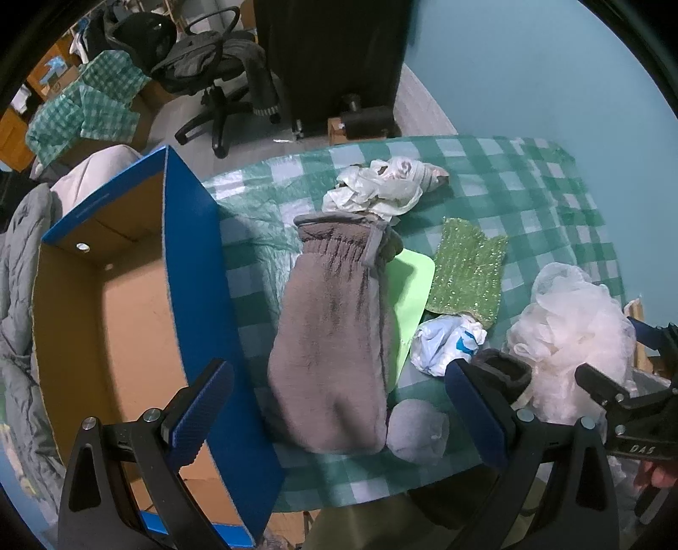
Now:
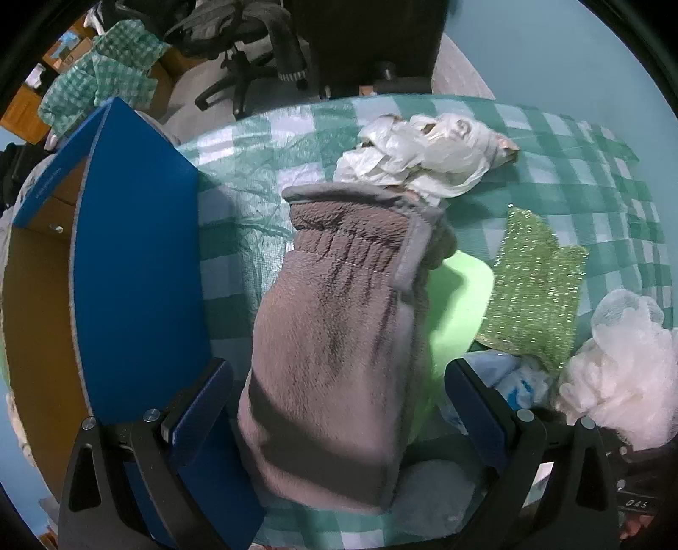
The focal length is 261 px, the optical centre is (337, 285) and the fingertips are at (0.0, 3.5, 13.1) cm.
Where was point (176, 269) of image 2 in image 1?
[211, 275]
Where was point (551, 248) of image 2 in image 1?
[477, 240]
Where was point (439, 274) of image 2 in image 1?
[395, 266]
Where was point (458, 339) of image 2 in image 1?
[413, 308]
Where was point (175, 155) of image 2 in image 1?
[203, 191]
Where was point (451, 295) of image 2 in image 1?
[406, 279]
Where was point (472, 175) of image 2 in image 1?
[412, 199]
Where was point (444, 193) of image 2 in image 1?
[393, 213]
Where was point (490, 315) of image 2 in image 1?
[434, 292]
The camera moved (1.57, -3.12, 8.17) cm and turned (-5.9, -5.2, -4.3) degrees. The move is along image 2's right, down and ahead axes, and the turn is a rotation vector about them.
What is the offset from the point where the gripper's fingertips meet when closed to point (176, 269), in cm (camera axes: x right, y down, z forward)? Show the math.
In image 1: (211, 275)
Lens distortion: too large to triangulate
Estimated depth ≈ 15.9 cm
Right of the camera ≈ -11.4 cm
Down from the camera ≈ -1.1 cm
Offset = (right, down, depth) - fingertips = (-11.4, -1.1, 15.9) - (0.0, 3.5, 13.1) = (-11.4, -4.6, 2.8) cm
Would the fingertips close on that exact spot? no
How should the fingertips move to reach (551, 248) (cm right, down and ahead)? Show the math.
In image 1: (477, 240)
Lens distortion: too large to triangulate
Estimated depth ≈ 14.6 cm
Right of the camera ≈ 16.2 cm
Down from the camera ≈ -2.8 cm
Offset = (right, down, depth) - fingertips = (16.2, -2.8, 14.6) - (0.0, 3.5, 13.1) = (16.2, -6.3, 1.5) cm
Would the fingertips close on that exact spot? no
